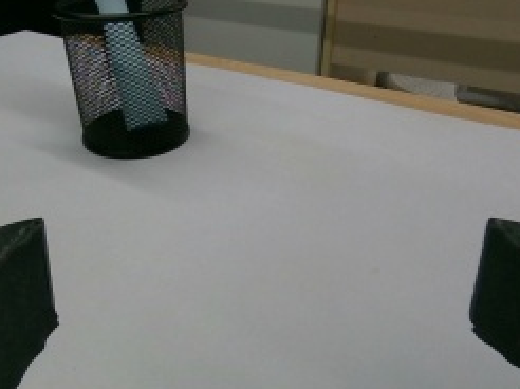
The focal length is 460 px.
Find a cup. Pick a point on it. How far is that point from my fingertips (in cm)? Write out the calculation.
Where the fingertips would meet: pixel (255, 233), depth ≈ 11.2 cm
Cup: pixel (125, 49), depth ≈ 28.7 cm
Forward = object depth − fingertip depth = 28.7 − 11.2 = 17.5 cm
Right of the fingertips ≈ -6.7 cm
Down from the fingertips ≈ -10.5 cm
Total distance = √(forward² + right² + down²) = √(17.5² + (-6.7)² + (-10.5)²) = 21.5 cm
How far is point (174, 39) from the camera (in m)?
0.304
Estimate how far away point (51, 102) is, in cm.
42.3
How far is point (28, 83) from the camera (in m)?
0.469
